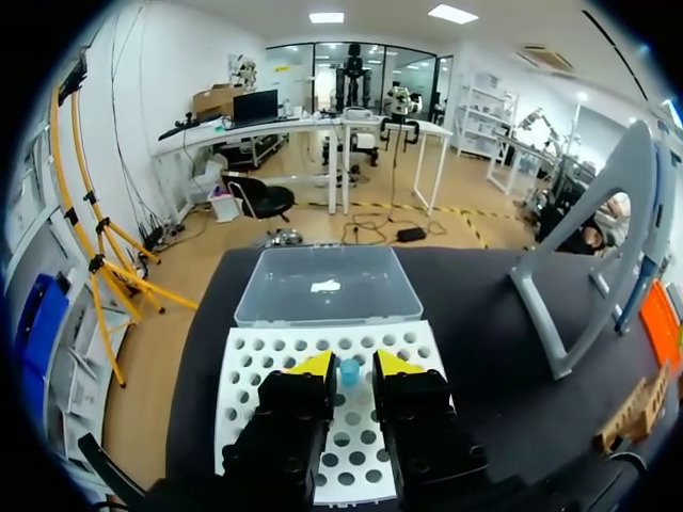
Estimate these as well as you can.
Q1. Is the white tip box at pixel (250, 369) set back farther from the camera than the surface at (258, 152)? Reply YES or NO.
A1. NO

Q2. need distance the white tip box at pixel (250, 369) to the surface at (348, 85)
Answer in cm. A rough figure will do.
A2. 297cm

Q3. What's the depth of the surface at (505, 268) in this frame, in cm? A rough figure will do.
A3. 28cm

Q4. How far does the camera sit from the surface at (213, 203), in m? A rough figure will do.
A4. 1.52m

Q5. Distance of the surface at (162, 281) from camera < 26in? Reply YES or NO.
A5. NO

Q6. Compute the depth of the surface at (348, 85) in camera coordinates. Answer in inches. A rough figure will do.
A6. 82in

